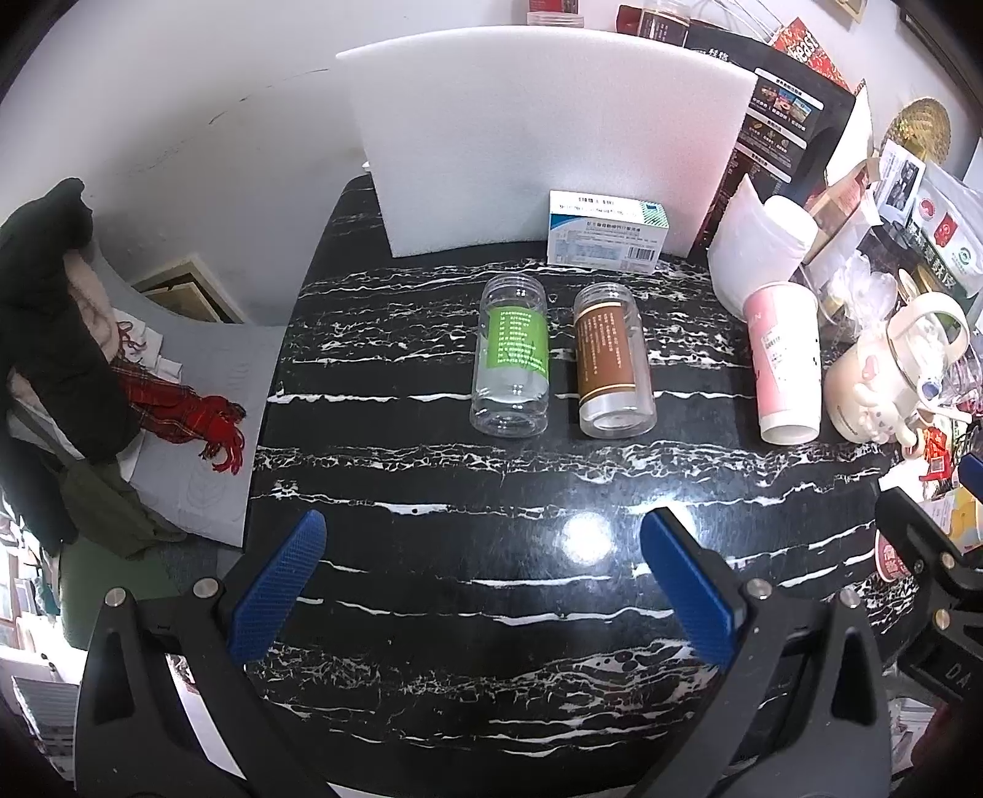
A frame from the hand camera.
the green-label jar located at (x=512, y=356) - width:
2 in
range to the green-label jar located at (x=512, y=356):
11 in
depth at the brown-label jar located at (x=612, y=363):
11 in
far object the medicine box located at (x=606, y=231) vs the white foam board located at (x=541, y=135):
the medicine box
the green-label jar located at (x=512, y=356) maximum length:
5 in
